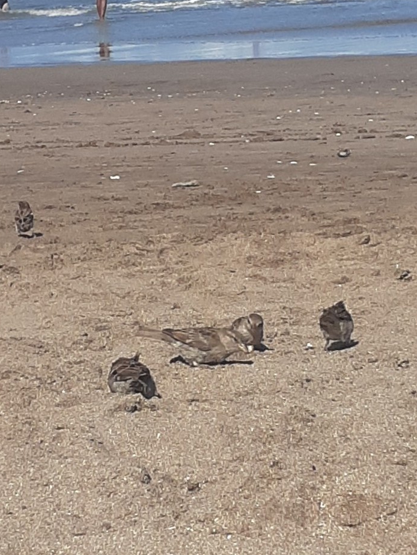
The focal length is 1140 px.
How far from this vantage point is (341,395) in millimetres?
5116

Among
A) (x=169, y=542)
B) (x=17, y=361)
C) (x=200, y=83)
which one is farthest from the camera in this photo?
(x=200, y=83)

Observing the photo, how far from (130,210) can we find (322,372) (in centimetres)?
324

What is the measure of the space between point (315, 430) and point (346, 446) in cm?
18

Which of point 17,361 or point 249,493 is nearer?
point 249,493

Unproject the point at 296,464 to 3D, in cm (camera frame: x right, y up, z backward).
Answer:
(35, -74, -452)

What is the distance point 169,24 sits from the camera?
2130 centimetres

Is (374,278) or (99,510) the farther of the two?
(374,278)

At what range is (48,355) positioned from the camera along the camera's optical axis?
570cm

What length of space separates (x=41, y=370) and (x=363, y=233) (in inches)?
110

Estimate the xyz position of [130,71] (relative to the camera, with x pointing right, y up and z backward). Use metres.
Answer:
(-1.04, 2.74, -15.16)

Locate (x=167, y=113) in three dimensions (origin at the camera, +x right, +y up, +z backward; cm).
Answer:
(-42, 171, -1188)

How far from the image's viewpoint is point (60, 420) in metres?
4.95

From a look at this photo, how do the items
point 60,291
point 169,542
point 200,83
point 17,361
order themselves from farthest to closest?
point 200,83 > point 60,291 > point 17,361 > point 169,542

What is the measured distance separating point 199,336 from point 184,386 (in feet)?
0.87

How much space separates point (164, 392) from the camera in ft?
17.1

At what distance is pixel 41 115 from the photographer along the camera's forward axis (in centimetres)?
1214

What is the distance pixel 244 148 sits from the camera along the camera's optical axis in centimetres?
1002

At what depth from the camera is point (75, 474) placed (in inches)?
176

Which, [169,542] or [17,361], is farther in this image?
[17,361]

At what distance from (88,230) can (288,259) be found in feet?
4.99

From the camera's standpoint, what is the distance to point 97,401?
16.8 feet

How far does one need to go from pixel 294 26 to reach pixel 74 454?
16.3 metres
